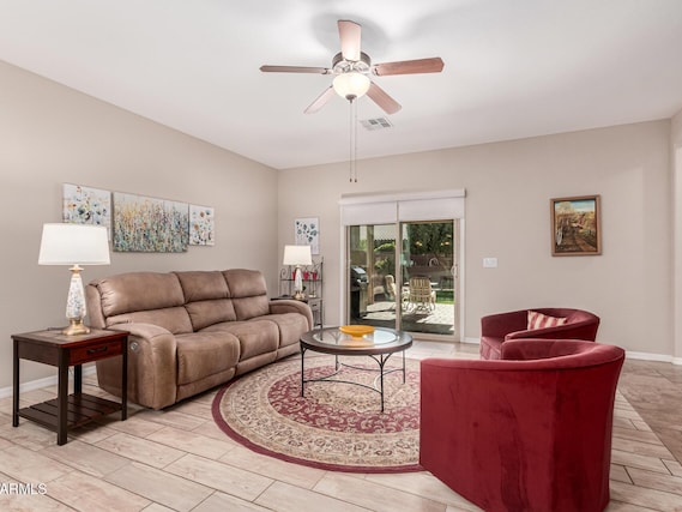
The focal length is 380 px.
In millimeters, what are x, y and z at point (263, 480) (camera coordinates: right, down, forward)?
(-401, 1155, 1962)

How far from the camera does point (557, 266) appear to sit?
4.65 meters

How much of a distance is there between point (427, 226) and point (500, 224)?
0.98 meters

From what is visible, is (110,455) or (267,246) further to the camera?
(267,246)

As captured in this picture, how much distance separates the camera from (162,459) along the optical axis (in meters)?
2.16

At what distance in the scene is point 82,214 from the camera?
3618 millimetres

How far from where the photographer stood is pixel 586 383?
4.91ft

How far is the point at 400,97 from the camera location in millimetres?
3699

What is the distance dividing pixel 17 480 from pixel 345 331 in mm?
2170

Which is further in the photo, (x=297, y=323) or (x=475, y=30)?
(x=297, y=323)

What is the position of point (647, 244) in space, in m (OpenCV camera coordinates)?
(3.48, -0.14, 4.27)

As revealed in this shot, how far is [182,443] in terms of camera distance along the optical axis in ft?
7.73

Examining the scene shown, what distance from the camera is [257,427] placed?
2.56 metres

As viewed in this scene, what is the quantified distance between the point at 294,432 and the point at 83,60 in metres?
3.27

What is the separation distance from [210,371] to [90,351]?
2.92 feet

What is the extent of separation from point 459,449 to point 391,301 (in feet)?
13.2

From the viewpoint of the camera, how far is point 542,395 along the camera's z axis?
1.51 meters

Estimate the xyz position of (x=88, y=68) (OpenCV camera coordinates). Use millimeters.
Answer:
(-2098, -1552, 3176)

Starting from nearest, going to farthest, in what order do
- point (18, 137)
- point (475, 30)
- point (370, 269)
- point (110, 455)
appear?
1. point (110, 455)
2. point (475, 30)
3. point (18, 137)
4. point (370, 269)

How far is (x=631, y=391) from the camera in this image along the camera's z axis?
325 cm

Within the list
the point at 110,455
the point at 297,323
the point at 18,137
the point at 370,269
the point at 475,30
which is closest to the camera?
the point at 110,455

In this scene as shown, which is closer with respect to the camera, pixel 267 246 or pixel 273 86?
pixel 273 86

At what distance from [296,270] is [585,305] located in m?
3.87
